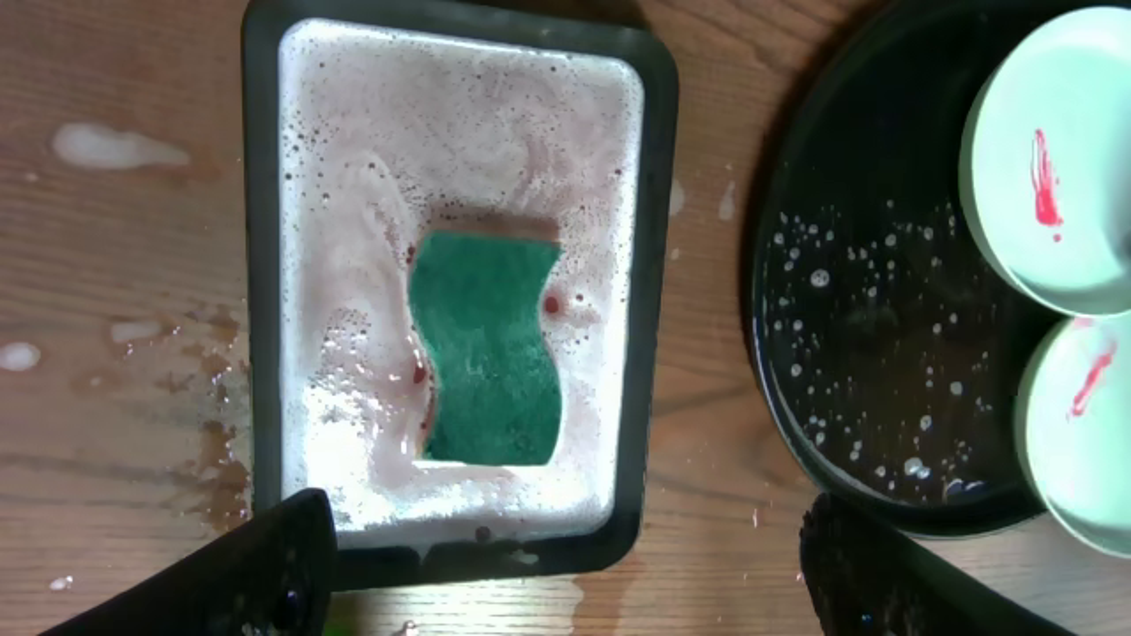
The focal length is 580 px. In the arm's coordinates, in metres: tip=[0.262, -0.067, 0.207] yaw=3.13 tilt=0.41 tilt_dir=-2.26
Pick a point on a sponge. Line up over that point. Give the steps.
Sponge: at (490, 345)
Spot straight below the gripper: (466, 336)
Offset right in the image ≈ 0.011 m
Offset up in the image ≈ -0.005 m
Image right, in the arm's axes = (cos(yaw), sin(yaw)) = (cos(3.13), sin(3.13)) = (-1.000, 0.012)
Image up, in the arm's axes = (-sin(yaw), cos(yaw)) = (-0.012, -1.000)
Move = offset right × image right + offset up × image up = 0.011 × (-1.000, 0.012) + (-0.005) × (-0.012, -1.000) = (-0.011, 0.005) m
Goal = tip + move = (0.262, -0.067) + (-0.011, 0.005) = (0.251, -0.062) m
Distance to move = √((-0.011)² + 0.005²) = 0.012 m
Lined up to begin with (within 0.02 m)? 0.012 < 0.02, so yes
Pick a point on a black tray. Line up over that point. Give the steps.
Black tray: at (866, 336)
Spot straight below the gripper: (466, 336)
Offset right in the image ≈ 0.249 m
Offset up in the image ≈ -0.012 m
Image right, in the arm's axes = (cos(yaw), sin(yaw)) = (cos(3.13), sin(3.13)) = (-1.000, 0.012)
Image up, in the arm's axes = (-sin(yaw), cos(yaw)) = (-0.012, -1.000)
Move = offset right × image right + offset up × image up = 0.249 × (-1.000, 0.012) + (-0.012) × (-0.012, -1.000) = (-0.249, 0.015) m
Goal = tip + move = (0.262, -0.067) + (-0.249, 0.015) = (0.013, -0.052) m
Distance to move = √((-0.249)² + 0.015²) = 0.249 m
Lined up to begin with (within 0.02 m)? 0.249 ≥ 0.02, so no
